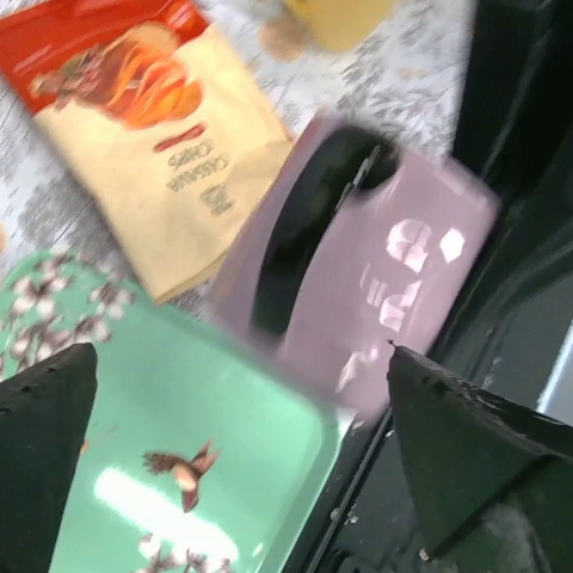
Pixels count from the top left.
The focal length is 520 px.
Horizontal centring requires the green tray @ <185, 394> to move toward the right.
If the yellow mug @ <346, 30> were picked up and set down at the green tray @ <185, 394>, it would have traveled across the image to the left.
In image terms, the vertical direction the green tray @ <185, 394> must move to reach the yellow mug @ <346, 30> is up.
